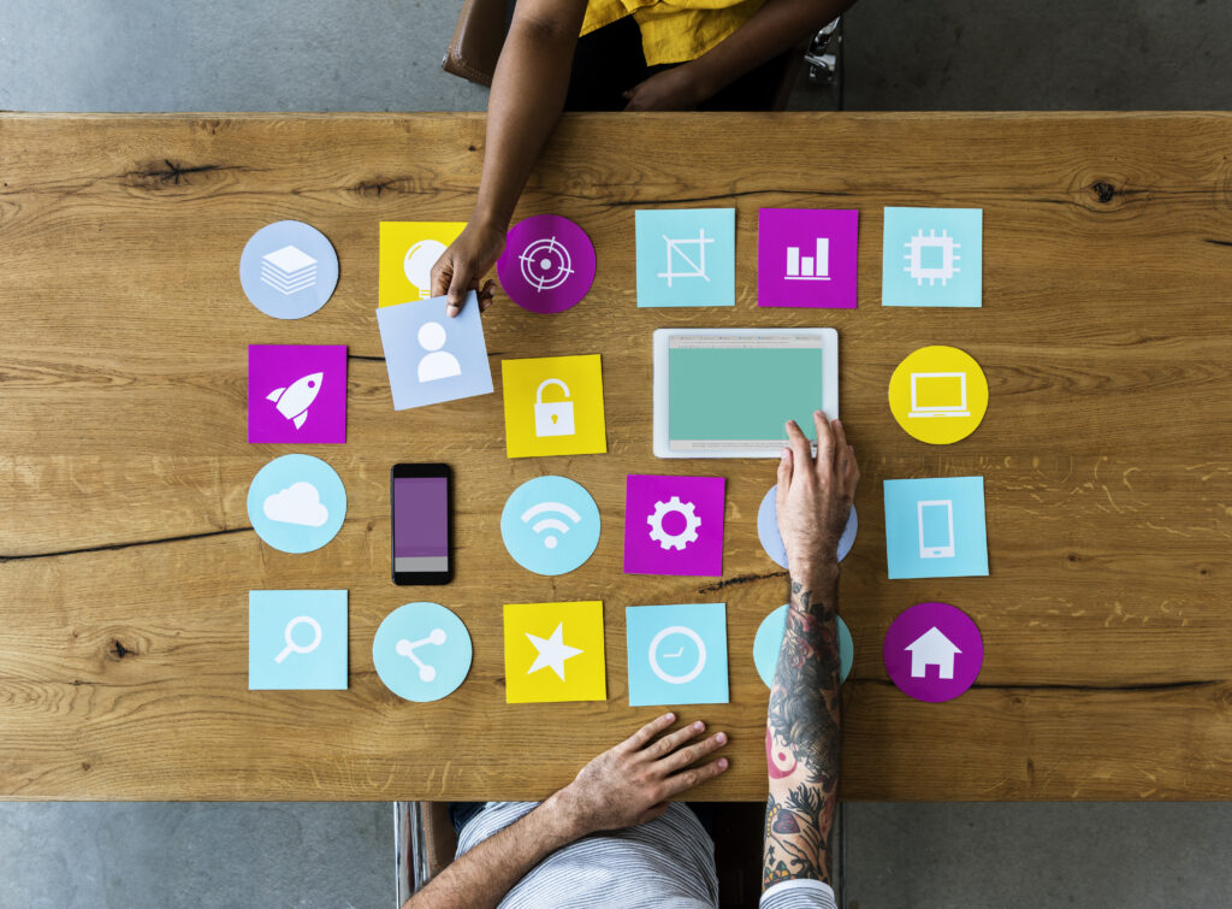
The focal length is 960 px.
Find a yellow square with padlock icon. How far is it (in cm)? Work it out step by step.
Location: (554, 406)
Opposite edges: (504, 395), (603, 415)
Size in pixels = √((603 - 504)² + (415 - 395)²) = 101 px
Real size ≈ 11.2 cm
Distance = focal length · real size / size in pixels = 960 · 11.2 / 101 = 106.5 cm
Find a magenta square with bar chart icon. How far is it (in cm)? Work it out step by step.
Location: (807, 257)
Opposite edges: (758, 261), (856, 252)
Size in pixels = √((856 - 758)² + (261 - 252)²) = 98 px
Real size ≈ 10.8 cm
Distance = focal length · real size / size in pixels = 960 · 10.8 / 98 = 105.8 cm
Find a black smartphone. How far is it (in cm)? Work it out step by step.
Location: (421, 523)
Opposite edges: (420, 464), (422, 583)
Size in pixels = √((422 - 420)² + (583 - 464)²) = 119 px
Real size ≈ 13.1 cm
Distance = focal length · real size / size in pixels = 960 · 13.1 / 119 = 105.7 cm
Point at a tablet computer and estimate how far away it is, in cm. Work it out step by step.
Location: (740, 388)
Opposite edges: (655, 407), (836, 367)
Size in pixels = √((836 - 655)² + (407 - 367)²) = 185 px
Real size ≈ 20.7 cm
Distance = focal length · real size / size in pixels = 960 · 20.7 / 185 = 107.4 cm
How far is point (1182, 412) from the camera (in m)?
1.06
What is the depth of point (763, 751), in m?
1.07
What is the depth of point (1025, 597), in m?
1.06
